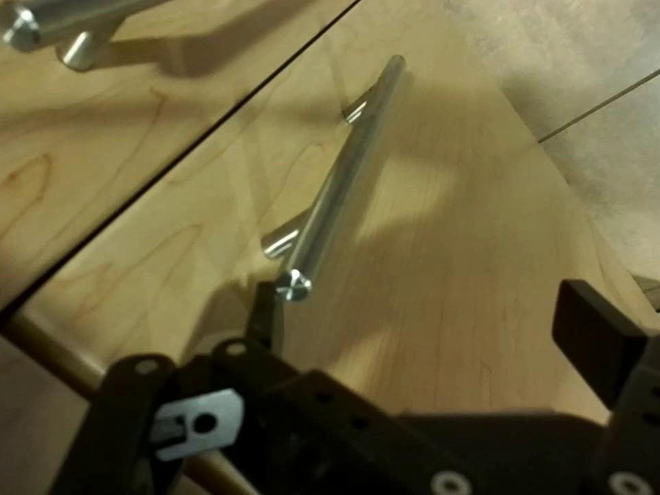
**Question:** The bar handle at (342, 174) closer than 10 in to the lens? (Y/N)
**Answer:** Y.

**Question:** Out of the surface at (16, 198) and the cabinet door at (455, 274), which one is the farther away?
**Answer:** cabinet door at (455, 274)

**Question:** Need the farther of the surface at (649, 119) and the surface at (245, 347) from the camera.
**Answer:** surface at (649, 119)

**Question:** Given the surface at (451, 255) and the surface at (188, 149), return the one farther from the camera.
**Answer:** surface at (451, 255)

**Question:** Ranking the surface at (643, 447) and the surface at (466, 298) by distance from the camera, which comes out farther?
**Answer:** surface at (466, 298)

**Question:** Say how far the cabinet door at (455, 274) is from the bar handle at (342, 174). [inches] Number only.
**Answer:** 5.5

